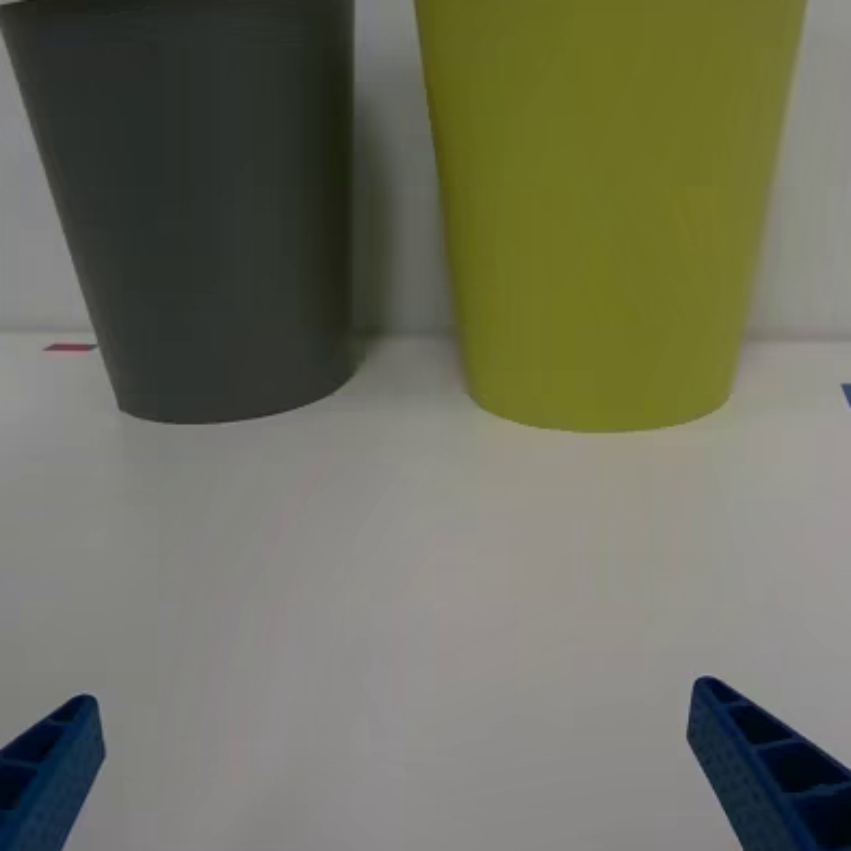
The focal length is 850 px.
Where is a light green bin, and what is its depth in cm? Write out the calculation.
Location: (607, 182)
Opposite edges: (442, 204), (775, 163)
Apparent size = √((775 − 442)² + (204 − 163)²) = 336 px
Physical size ≈ 16.9 cm
Distance = focal length × physical size / apparent size = 850 × 16.9 / 336 = 42.8 cm
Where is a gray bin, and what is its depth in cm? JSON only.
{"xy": [198, 204], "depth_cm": 44.5}
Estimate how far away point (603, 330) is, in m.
0.43
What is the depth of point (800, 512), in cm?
36.5
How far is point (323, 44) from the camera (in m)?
0.45
